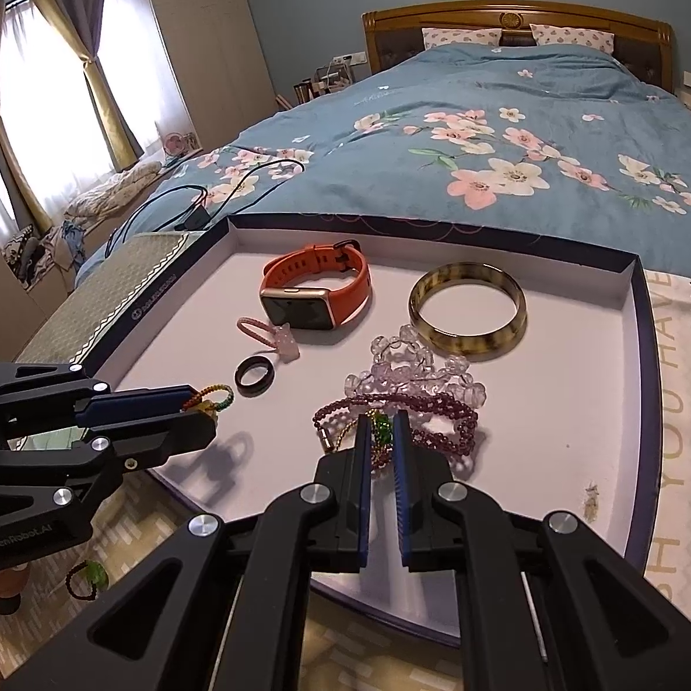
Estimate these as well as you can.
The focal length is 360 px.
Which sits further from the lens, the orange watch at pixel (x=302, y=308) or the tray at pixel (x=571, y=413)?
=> the orange watch
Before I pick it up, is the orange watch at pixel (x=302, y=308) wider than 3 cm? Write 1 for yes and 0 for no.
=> 1
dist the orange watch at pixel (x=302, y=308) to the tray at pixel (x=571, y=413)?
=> 14.2 cm
